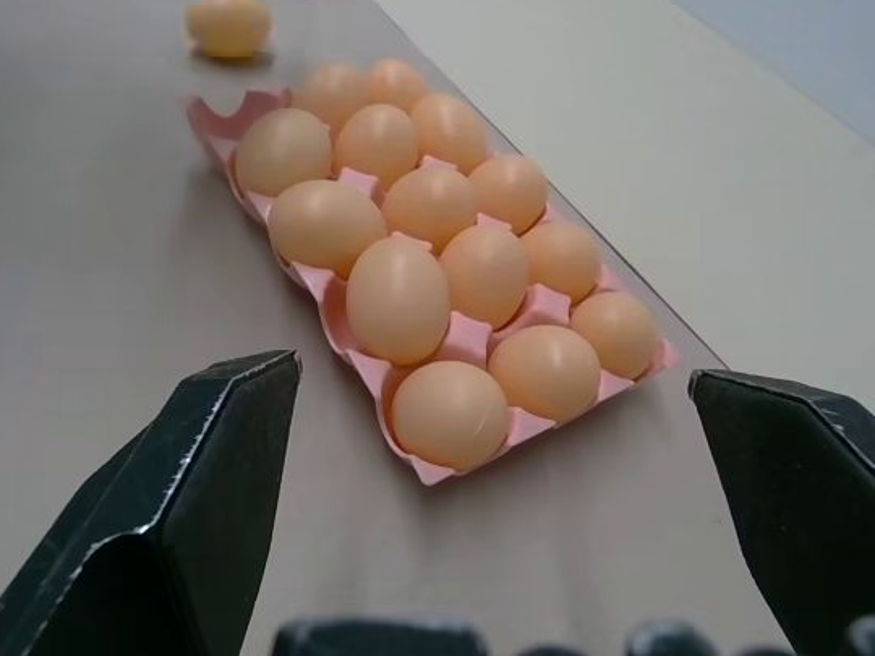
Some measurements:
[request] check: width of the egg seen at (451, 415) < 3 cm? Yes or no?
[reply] no
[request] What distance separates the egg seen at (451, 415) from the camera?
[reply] Roughly 21.5 cm.
